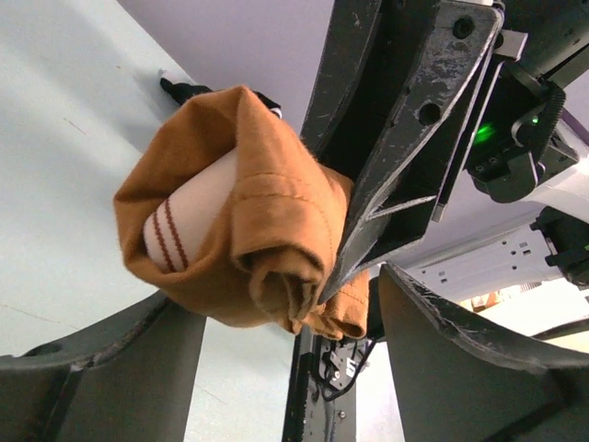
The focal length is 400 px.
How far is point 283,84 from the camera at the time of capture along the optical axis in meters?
0.70

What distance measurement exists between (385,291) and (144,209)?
0.271ft

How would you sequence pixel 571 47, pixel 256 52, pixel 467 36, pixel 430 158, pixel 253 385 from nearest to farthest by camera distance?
pixel 467 36 < pixel 430 158 < pixel 571 47 < pixel 253 385 < pixel 256 52

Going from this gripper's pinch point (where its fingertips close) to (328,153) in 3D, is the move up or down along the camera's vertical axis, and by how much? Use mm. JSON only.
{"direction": "up", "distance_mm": 47}

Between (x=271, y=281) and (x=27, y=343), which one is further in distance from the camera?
(x=27, y=343)

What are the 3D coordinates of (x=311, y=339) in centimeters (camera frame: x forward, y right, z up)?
(58.9, 2.5, -17.6)

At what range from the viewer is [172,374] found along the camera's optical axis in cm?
10.2

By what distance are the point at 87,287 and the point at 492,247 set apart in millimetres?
483

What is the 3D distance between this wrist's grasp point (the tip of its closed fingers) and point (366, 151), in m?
0.06

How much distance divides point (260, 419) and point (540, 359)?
464 millimetres

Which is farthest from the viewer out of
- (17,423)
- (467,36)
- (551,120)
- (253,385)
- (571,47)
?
(253,385)

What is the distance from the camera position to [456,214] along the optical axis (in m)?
0.84

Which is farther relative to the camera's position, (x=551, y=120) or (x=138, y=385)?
(x=551, y=120)

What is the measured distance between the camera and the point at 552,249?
460 mm

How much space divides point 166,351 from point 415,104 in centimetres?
12.1

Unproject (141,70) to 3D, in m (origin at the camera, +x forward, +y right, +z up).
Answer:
(0.550, -0.213, 0.209)

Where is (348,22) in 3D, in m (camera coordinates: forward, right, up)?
(0.165, 0.023, 0.083)

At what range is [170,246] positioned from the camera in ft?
0.29

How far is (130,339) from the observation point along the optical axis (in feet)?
0.26

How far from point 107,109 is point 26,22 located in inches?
4.58

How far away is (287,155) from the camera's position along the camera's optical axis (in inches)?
3.39

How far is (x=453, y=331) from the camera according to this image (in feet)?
0.27

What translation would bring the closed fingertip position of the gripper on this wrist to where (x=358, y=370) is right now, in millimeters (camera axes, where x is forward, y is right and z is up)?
(491, 104, -223)

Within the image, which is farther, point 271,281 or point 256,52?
point 256,52

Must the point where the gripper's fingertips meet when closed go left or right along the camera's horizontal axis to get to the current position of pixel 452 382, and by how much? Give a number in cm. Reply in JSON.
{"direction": "right", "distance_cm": 3.1}

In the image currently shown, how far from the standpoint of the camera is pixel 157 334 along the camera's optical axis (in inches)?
3.63
